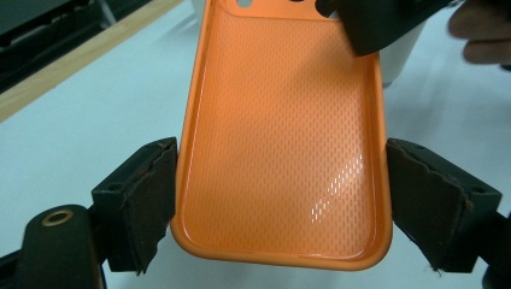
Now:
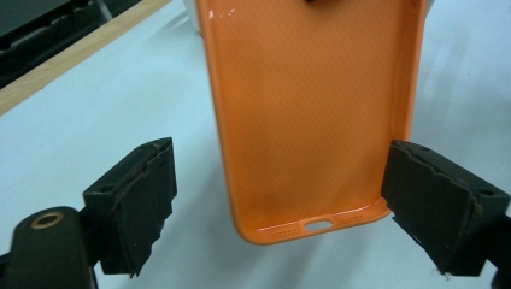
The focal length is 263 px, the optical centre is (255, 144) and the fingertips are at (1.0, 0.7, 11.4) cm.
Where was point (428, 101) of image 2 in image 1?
[425, 105]
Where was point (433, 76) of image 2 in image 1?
[429, 82]
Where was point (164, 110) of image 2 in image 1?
[171, 111]
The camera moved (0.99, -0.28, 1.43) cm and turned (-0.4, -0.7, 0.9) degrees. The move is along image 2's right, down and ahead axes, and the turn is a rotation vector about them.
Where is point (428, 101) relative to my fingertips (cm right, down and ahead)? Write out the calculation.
In image 1: (425, 105)
Lens distortion: small
With the camera's turn undone = (425, 105) rotated by (0.4, 0.7, -0.9) degrees = (429, 100)
Disparity in x = 429 − 428 = 1 px, too small to triangulate
Estimated depth ≈ 24.6 cm
Right of the camera ≈ 16.4 cm
Down from the camera ≈ -4.1 cm
Offset = (right, down, depth) − fingertips = (16.4, -4.1, 24.6) − (1.0, 0.7, 11.4) = (15.4, -4.8, 13.2) cm
Between the fingers? no
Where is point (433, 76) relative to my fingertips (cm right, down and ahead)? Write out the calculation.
In image 1: (429, 82)
Lens distortion: small
With the camera's turn undone = (429, 82) rotated by (0.4, 0.7, -0.9) degrees = (433, 77)
Disparity in y = 77 − 76 = 1 px, too small to triangulate
Estimated depth ≈ 26.4 cm
Right of the camera ≈ 18.1 cm
Down from the camera ≈ -7.0 cm
Offset = (right, down, depth) − fingertips = (18.1, -7.0, 26.4) − (1.0, 0.7, 11.4) = (17.1, -7.7, 15.0) cm
Between the fingers? no
